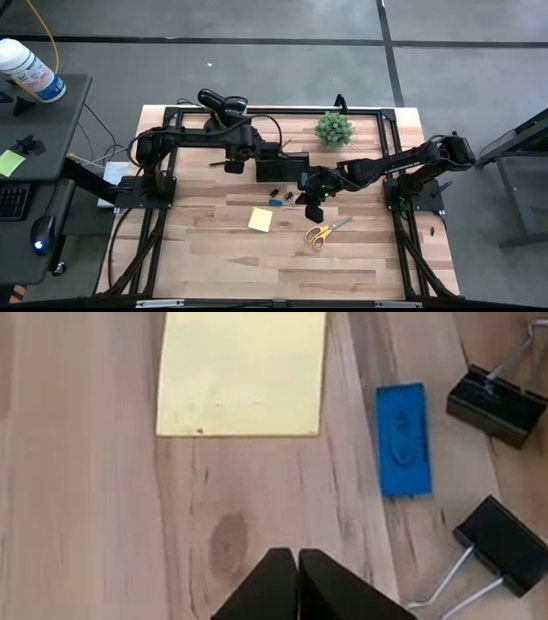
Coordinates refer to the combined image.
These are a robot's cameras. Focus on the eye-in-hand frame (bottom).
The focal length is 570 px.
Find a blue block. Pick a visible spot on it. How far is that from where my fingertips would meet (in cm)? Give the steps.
Where the fingertips would meet: at (303, 569), depth ≈ 10.9 cm
Blue block: at (403, 439), depth ≈ 22.8 cm
Ahead = object depth − fingertip depth = 22.8 − 10.9 = 11.9 cm
Right of the fingertips ≈ 5.2 cm
Down from the fingertips ≈ -3.2 cm
Straight-line distance = √(ahead² + right² + down²) = √(11.9² + 5.2² + (-3.2)²) = 13.4 cm
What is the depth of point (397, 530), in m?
0.223
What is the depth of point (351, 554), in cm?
22.5
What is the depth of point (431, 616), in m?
0.209
